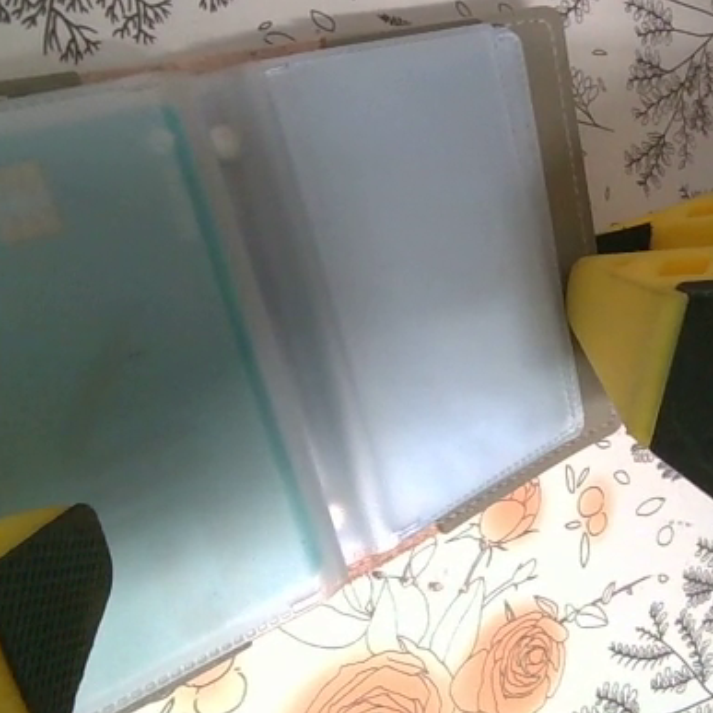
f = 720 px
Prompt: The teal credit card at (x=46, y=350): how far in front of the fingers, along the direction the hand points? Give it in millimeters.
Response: Around 21 mm

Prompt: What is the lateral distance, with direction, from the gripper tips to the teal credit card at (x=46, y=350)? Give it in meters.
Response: 0.060 m to the left

